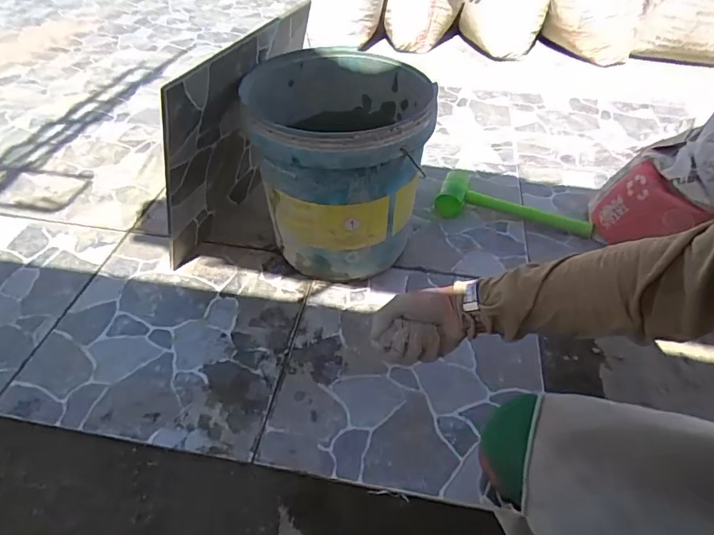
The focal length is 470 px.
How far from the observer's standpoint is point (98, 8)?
172.7 centimetres

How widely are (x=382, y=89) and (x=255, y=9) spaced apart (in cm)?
114.4

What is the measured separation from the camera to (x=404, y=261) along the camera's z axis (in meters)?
0.904

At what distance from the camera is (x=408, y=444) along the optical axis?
66.6 cm

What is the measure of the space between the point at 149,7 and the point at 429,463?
183.2cm

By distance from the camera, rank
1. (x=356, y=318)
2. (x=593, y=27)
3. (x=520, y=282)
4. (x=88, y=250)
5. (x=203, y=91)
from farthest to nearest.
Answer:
1. (x=593, y=27)
2. (x=88, y=250)
3. (x=356, y=318)
4. (x=203, y=91)
5. (x=520, y=282)

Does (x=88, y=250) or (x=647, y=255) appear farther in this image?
(x=88, y=250)

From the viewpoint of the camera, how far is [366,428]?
2.240 ft

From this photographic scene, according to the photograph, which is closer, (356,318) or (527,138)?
(356,318)

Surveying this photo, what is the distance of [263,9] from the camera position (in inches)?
66.86

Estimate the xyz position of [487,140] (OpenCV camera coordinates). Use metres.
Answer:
(0.333, -0.324, 1.180)

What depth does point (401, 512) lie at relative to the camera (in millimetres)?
616

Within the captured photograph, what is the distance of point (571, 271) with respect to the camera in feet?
1.631

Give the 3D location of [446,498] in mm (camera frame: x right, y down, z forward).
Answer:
(116, 299, 620)

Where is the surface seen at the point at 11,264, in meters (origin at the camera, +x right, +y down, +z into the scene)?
(-0.648, -0.006, 0.881)

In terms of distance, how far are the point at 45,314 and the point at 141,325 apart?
17.1 cm

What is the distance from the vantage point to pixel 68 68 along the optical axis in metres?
1.407

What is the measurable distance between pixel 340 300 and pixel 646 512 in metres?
0.536

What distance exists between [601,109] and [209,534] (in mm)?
1366

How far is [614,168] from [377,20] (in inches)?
33.36

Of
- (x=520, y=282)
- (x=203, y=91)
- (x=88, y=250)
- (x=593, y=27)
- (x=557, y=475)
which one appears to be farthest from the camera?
(x=593, y=27)

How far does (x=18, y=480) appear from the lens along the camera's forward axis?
2.065 feet

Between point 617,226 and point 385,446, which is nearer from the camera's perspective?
point 385,446
